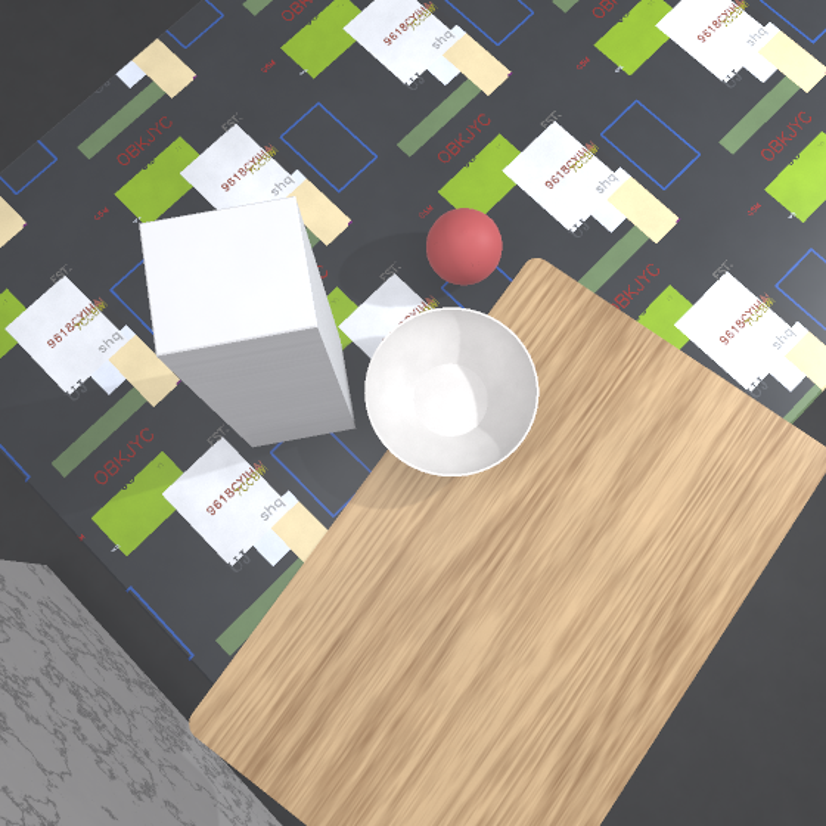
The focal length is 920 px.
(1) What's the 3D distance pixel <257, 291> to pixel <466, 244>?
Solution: About 250 mm.
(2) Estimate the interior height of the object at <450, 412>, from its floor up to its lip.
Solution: About 30 mm.
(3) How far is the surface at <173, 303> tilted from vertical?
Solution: About 90 degrees.
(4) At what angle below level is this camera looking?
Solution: About 78 degrees.
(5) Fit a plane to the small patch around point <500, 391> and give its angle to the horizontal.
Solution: About 35 degrees.
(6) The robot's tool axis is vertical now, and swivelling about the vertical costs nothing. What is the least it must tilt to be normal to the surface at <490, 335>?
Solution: About 46 degrees.
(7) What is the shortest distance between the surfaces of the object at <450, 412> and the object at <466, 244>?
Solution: About 22 mm.
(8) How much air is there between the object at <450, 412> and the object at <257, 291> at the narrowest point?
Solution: About 11 mm.
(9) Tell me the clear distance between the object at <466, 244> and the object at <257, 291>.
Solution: About 85 mm.
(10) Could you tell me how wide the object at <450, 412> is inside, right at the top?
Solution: About 121 mm.
